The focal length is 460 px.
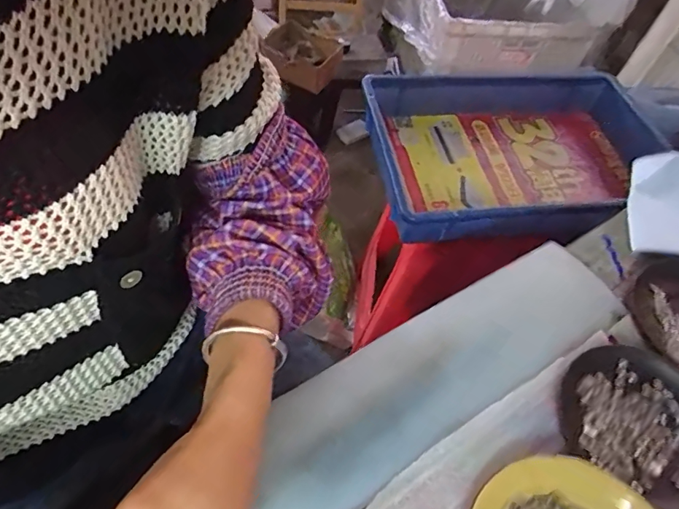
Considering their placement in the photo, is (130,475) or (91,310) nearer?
(91,310)

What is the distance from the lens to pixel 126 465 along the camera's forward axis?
0.378 metres

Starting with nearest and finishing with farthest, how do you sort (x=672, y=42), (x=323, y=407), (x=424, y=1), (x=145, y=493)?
(x=145, y=493) < (x=323, y=407) < (x=672, y=42) < (x=424, y=1)

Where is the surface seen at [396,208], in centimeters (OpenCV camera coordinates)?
(7.1, -5.9, 59.2)

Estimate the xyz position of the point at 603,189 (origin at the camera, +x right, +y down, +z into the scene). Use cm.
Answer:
(39.7, -9.9, 71.6)

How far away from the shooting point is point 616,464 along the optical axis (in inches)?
12.85

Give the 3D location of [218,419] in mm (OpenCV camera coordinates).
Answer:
(-60, 82, 228)

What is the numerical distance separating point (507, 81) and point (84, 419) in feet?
2.542

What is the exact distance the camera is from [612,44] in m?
1.281

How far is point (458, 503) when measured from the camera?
31.3cm

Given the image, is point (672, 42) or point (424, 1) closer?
point (672, 42)

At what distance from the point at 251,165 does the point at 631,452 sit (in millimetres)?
330

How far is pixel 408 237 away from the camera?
60.6cm

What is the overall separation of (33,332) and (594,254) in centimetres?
45.9

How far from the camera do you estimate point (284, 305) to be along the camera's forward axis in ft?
0.977

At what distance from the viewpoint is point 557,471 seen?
0.318 meters

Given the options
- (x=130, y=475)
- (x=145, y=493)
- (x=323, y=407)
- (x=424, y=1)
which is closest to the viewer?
(x=145, y=493)

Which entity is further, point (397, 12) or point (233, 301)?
point (397, 12)

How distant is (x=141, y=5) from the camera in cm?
19.1

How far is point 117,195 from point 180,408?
222mm

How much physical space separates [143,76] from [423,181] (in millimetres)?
530

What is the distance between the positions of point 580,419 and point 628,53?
4.285 ft

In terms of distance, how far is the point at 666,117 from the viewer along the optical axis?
2.729 feet
